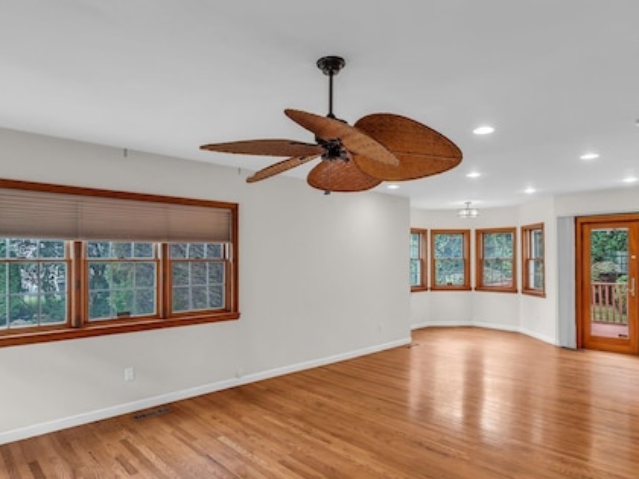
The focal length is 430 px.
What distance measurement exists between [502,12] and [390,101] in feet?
3.46

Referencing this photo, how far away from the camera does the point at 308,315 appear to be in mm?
5694

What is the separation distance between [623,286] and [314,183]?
6.15m

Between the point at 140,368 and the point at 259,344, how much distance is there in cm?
140

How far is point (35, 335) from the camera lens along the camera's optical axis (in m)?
3.61

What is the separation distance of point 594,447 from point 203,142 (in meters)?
4.10

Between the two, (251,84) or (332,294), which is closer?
(251,84)

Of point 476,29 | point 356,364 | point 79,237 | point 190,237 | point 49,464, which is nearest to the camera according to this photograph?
point 476,29

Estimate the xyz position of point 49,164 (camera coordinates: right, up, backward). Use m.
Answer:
(-2.32, 0.64, -3.74)

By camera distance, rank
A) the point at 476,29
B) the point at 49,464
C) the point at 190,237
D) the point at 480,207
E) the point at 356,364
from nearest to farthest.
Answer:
the point at 476,29 → the point at 49,464 → the point at 190,237 → the point at 356,364 → the point at 480,207

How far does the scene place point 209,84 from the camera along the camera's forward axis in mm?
2633

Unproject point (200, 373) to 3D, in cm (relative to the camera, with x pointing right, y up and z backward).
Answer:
(-129, -146, -461)

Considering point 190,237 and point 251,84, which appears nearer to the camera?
point 251,84

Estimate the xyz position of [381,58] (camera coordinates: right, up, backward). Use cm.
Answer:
(32, 94, -225)

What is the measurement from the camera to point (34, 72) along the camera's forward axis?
248 centimetres

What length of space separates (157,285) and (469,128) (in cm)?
336

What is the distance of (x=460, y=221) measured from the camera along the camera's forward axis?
29.5ft

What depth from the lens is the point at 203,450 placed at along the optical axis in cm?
327

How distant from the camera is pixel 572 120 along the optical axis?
325cm

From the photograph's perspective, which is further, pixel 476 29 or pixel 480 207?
pixel 480 207

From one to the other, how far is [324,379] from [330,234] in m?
1.97

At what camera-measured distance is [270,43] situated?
2.11m

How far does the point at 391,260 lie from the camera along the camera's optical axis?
693 centimetres
